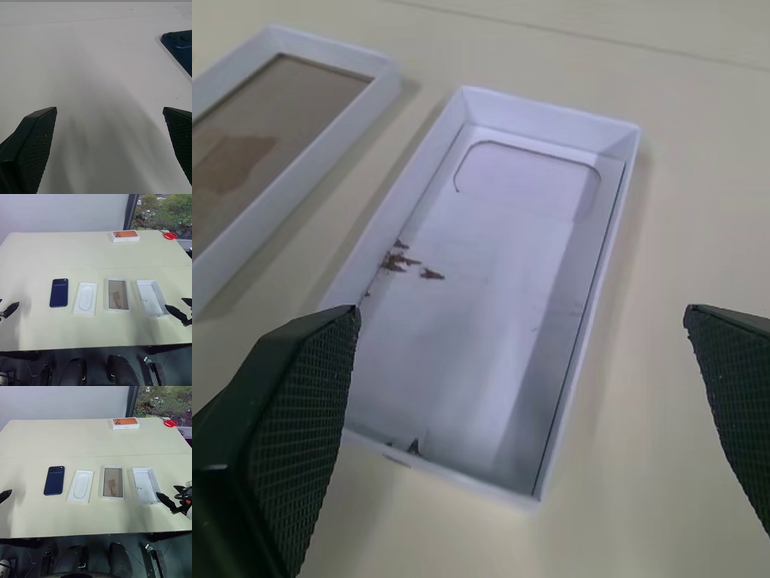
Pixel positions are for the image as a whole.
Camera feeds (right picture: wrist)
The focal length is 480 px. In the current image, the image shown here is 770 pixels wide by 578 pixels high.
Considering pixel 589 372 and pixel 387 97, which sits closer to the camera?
pixel 589 372

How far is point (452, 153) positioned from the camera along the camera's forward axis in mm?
241

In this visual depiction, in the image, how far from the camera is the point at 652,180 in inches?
8.78

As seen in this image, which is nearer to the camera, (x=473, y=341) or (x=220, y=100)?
(x=473, y=341)

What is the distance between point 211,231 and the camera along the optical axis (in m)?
0.214

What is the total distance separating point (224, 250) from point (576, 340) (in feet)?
0.495

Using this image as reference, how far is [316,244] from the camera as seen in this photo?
210 mm

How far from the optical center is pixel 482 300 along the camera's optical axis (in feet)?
0.649

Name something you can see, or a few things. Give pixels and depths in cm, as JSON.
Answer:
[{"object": "box", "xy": [234, 193], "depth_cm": 22.7}, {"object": "lid", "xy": [488, 290], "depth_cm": 20.1}]

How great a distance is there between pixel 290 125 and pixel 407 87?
0.222 feet

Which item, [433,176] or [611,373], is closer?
[611,373]

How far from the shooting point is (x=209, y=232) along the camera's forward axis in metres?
0.214

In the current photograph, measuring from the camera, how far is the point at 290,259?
206mm

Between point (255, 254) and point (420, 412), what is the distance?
0.344 ft

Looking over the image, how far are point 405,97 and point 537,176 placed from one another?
0.090m

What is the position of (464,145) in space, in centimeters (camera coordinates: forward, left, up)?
(24.3, 0.8, 7.3)

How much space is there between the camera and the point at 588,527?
14.0cm

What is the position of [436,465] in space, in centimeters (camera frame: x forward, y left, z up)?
(15.1, 1.4, -5.6)
